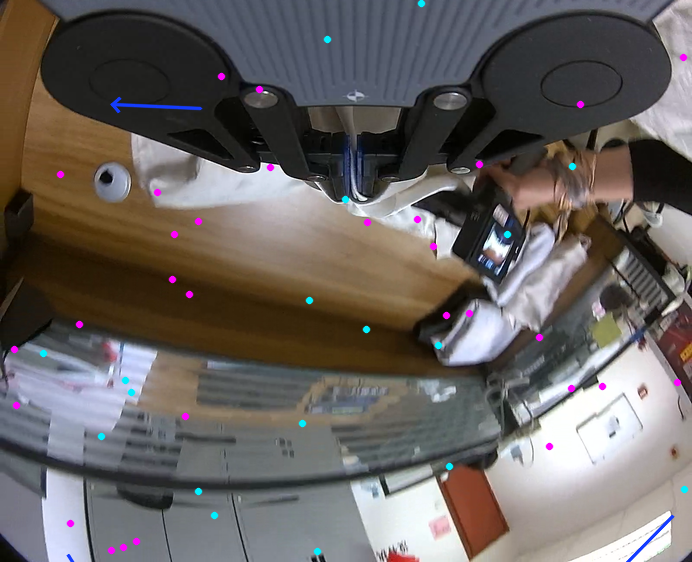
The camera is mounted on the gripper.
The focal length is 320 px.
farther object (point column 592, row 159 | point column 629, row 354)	point column 629, row 354
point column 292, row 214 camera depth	20.1 inches
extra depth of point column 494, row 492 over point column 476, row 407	90.0 inches
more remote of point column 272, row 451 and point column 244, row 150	point column 272, row 451
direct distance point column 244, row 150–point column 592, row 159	17.9 inches
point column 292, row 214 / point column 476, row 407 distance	27.5 inches
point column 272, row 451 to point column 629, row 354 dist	153.9 inches
